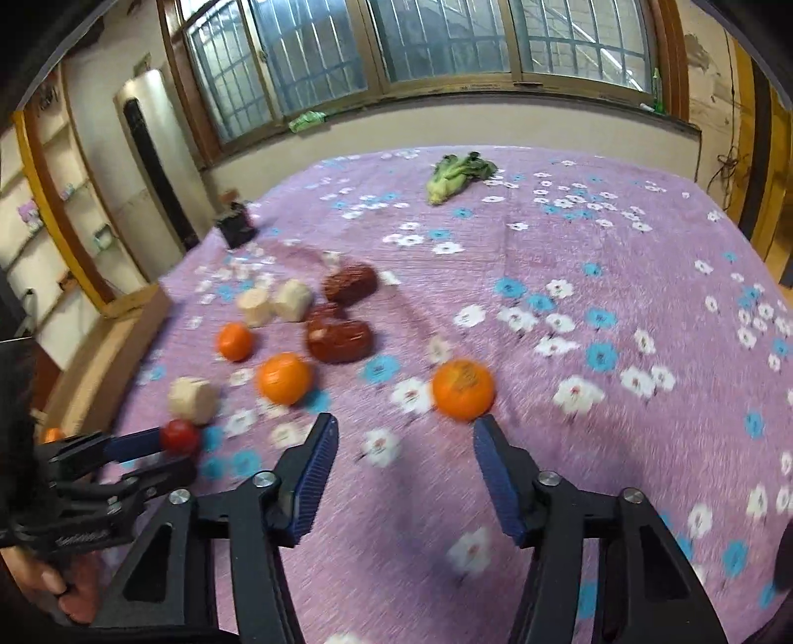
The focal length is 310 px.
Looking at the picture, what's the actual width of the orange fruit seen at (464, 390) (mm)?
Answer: I'd say 32mm.
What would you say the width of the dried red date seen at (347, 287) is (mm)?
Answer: I'd say 29mm.
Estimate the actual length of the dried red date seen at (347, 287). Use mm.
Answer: It's about 43mm long.
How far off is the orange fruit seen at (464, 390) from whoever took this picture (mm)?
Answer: I'd say 144mm.
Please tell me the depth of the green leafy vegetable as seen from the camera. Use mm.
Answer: Close to 356mm.
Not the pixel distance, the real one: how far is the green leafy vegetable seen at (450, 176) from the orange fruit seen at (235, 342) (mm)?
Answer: It comes to 323mm.
